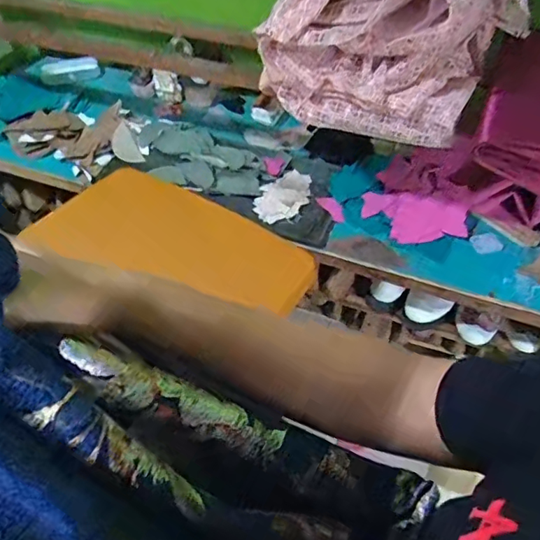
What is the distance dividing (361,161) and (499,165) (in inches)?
16.24

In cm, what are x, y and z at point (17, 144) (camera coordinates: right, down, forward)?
(-58.5, -29.0, 119.3)

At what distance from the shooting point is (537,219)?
3.206 feet

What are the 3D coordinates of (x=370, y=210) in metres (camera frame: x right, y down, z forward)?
(0.204, -0.121, 1.048)

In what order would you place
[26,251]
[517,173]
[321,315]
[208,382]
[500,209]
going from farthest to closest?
[321,315] → [500,209] → [517,173] → [208,382] → [26,251]

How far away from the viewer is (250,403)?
1.105 ft

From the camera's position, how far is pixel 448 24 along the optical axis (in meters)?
0.693

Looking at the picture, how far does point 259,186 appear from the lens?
3.526 feet

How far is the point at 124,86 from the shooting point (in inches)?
51.73

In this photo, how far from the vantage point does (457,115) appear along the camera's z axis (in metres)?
0.741

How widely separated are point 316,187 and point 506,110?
415 mm

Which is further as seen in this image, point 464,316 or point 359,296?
point 359,296

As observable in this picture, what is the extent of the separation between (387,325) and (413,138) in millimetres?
571

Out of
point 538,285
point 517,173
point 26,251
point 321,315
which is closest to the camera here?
point 26,251

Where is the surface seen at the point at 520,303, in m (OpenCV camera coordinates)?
(0.444, 0.061, 0.908)

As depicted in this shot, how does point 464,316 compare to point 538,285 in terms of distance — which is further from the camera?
point 464,316

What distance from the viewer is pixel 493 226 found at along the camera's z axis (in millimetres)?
1012

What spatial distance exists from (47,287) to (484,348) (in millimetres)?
1076

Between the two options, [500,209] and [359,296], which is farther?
[359,296]

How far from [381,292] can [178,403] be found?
901mm

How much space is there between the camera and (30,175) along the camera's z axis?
3.827 feet

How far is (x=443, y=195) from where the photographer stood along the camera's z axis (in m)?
1.025

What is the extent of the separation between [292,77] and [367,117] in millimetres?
135
